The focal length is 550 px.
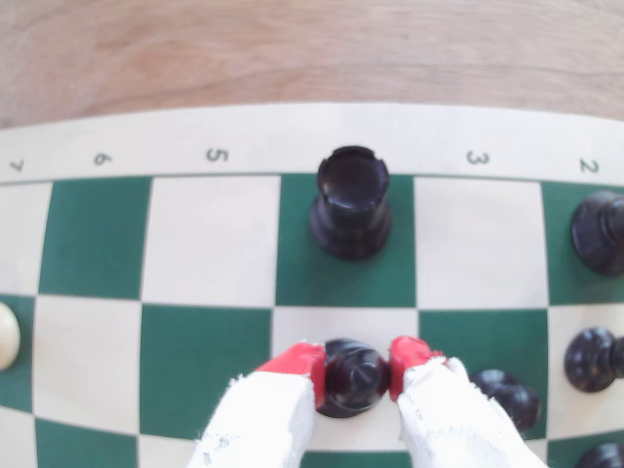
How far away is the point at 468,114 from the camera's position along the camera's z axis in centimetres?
15.4

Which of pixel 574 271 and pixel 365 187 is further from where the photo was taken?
pixel 574 271

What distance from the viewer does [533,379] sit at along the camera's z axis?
0.13m

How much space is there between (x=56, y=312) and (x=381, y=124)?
0.365 ft

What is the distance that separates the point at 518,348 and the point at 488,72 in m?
0.09

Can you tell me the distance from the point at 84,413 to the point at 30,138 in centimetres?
9.4

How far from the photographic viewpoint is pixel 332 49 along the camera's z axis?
0.533 ft

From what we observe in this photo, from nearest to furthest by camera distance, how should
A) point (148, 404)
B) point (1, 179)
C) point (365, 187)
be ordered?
point (365, 187) < point (148, 404) < point (1, 179)

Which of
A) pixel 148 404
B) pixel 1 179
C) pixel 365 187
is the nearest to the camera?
pixel 365 187

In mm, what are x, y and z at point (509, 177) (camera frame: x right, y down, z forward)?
(57, -17, 148)

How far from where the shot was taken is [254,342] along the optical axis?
13.9 centimetres

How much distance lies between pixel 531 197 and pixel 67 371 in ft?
0.47

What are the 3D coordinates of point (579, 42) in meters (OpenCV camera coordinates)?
(0.094, -0.070, 0.161)

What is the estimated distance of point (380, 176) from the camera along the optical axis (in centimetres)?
11.5

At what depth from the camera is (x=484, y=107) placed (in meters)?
0.15

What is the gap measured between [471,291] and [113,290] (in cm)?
9.9

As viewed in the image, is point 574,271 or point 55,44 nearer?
point 574,271

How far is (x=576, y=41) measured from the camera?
0.530 feet

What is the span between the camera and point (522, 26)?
163 mm

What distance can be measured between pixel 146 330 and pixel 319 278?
5.0 centimetres

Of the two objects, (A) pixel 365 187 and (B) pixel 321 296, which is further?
(B) pixel 321 296

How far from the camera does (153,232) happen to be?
0.487ft

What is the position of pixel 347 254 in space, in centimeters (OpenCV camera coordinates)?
(0.9, 0.5, 14.0)
